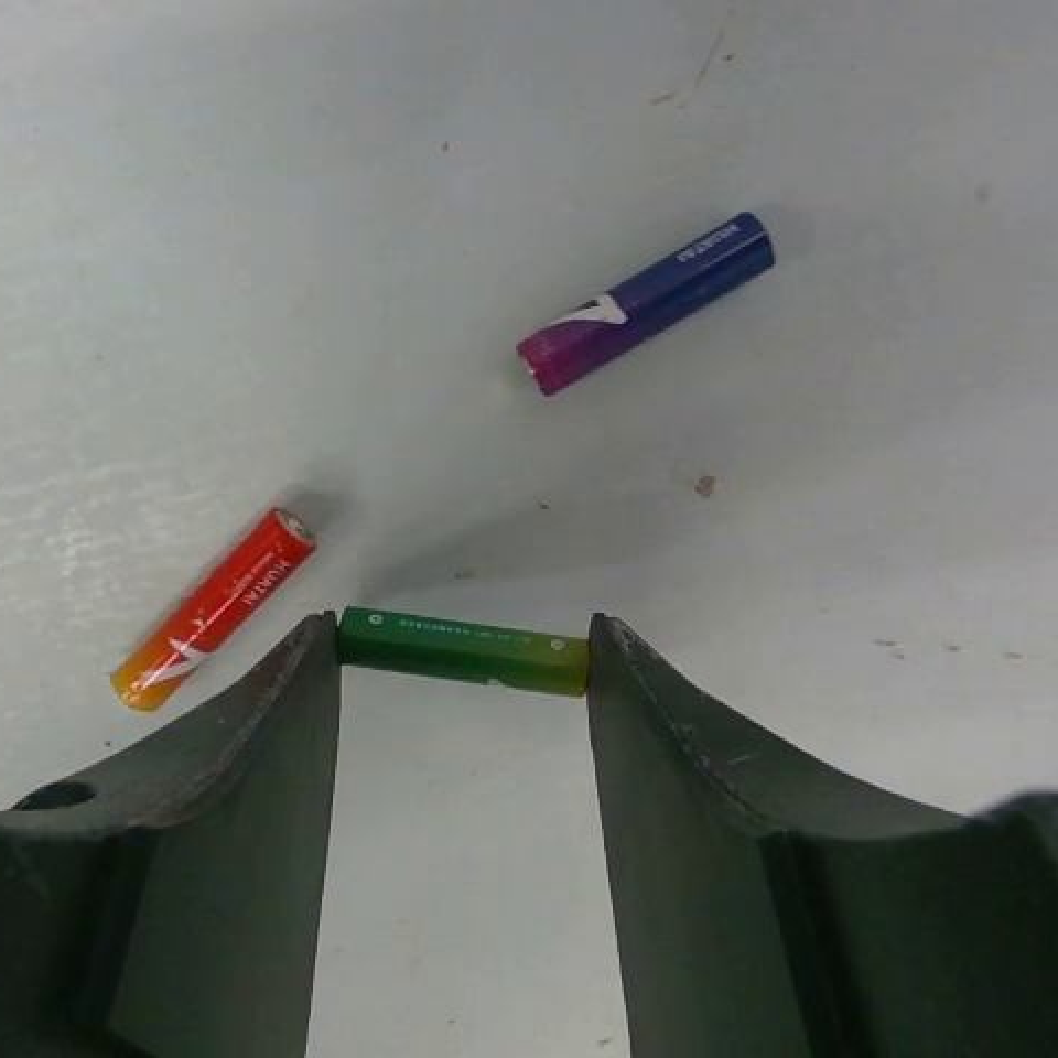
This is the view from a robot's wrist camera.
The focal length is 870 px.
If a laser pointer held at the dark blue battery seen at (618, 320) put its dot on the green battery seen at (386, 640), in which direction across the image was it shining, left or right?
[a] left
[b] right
a
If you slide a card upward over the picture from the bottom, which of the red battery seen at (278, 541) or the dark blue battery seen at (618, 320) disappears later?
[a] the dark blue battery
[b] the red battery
a
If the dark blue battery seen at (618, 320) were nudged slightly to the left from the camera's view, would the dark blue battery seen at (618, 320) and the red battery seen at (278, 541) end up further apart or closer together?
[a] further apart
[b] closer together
b
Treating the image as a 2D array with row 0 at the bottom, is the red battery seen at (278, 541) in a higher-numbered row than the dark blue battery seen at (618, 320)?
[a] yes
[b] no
b
